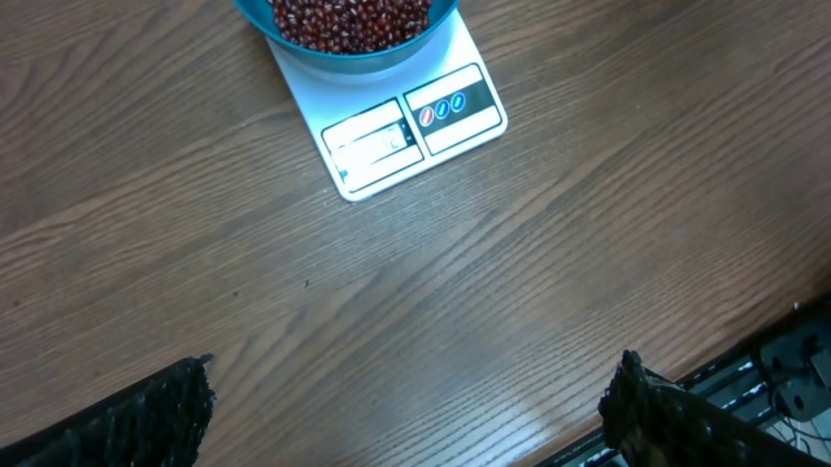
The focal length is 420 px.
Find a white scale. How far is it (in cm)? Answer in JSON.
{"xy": [396, 118], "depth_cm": 34.0}
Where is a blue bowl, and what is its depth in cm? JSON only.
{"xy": [361, 64], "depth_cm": 28.0}
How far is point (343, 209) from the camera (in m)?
0.351
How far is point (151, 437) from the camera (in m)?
0.077
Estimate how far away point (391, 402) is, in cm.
34.3
